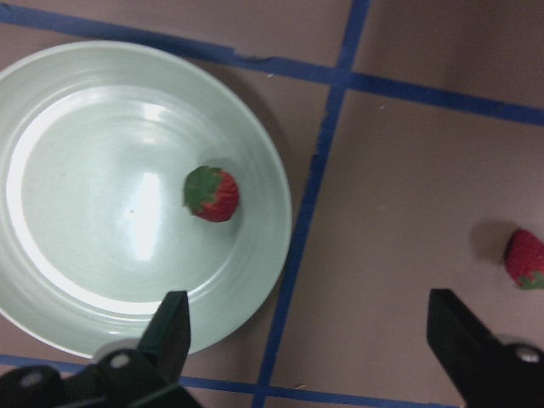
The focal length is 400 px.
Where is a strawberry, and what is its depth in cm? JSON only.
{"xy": [210, 189], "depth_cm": 21.8}
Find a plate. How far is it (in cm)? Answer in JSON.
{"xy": [108, 122], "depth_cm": 22.7}
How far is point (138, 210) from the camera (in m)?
0.248
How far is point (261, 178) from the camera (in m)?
0.234
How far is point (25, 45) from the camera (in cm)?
21.7
